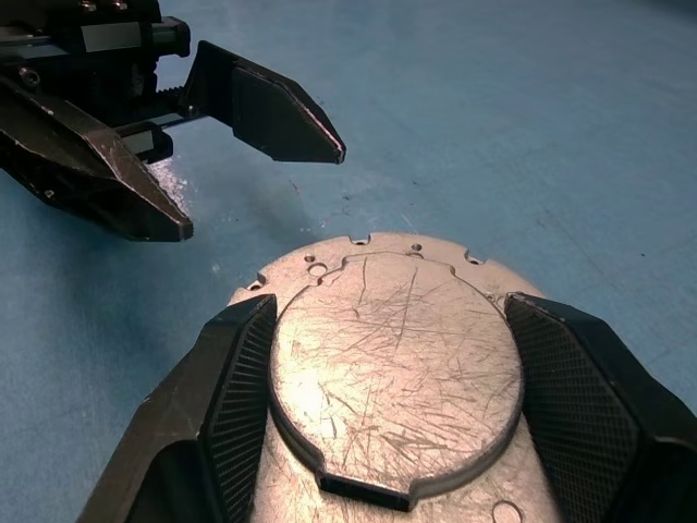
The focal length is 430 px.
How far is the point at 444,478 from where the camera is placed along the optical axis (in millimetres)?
75

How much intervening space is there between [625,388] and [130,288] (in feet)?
0.499

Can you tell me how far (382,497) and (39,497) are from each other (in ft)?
0.313

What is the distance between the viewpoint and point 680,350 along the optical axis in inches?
5.75

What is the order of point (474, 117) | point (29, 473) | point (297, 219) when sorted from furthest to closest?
point (474, 117), point (297, 219), point (29, 473)

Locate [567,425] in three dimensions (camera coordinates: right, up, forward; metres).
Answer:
(0.040, -0.029, 0.076)

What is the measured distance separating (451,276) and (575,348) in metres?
0.038

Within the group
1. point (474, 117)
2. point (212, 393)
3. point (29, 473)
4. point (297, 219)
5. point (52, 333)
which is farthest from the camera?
point (474, 117)

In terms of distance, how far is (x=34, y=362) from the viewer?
13.6cm

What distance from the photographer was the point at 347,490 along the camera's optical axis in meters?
0.075

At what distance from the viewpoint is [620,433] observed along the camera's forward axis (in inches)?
2.47

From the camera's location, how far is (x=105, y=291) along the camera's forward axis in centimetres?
15.6

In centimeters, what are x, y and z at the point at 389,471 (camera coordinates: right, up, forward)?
(0.8, -3.7, 7.5)

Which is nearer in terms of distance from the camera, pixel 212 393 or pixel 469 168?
pixel 212 393

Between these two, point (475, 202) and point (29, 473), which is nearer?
point (29, 473)

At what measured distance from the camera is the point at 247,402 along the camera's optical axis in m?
0.078

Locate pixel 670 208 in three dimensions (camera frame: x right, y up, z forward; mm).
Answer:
(151, 25, 197)

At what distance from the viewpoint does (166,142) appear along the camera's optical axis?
0.546ft

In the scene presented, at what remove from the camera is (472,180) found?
0.207m

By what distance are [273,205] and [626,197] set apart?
16.4cm

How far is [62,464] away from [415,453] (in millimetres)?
100

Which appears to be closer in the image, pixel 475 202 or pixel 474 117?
pixel 475 202
